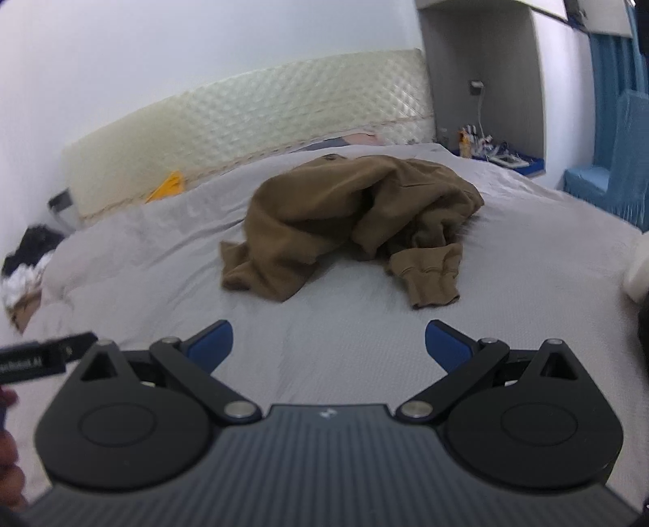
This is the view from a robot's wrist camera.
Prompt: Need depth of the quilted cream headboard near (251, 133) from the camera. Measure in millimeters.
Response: I'd say 1146 mm.

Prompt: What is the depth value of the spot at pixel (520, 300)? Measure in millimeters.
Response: I'd estimate 405 mm.

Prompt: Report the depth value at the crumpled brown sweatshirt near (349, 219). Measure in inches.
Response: It's about 23.2 in away.

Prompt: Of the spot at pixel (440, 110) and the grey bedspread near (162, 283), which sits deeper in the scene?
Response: The more distant is the spot at pixel (440, 110).

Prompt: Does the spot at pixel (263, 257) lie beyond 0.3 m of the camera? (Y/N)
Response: Y.

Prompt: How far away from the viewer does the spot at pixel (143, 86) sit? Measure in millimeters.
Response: Maybe 992 mm.

